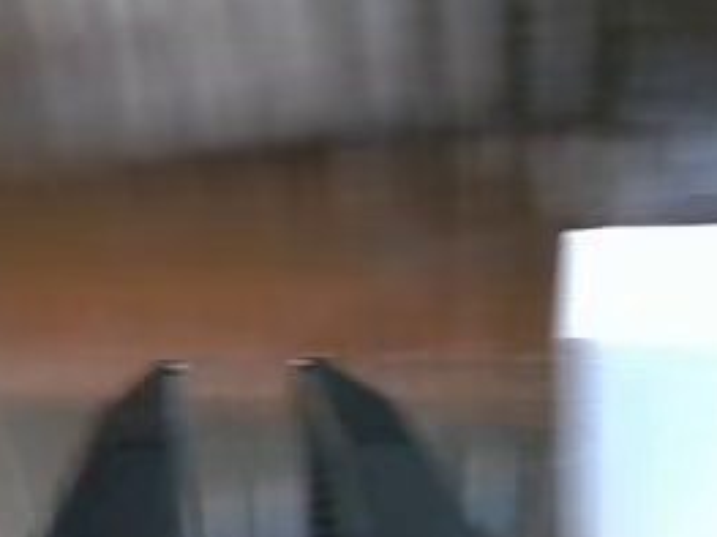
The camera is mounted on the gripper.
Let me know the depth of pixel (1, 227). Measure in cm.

13.2 centimeters

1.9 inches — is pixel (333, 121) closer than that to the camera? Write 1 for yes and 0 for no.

0

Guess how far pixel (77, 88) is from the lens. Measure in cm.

12.4 centimeters

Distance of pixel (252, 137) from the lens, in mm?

124 millimeters

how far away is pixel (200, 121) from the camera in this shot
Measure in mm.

124 millimeters

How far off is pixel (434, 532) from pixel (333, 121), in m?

0.053 meters

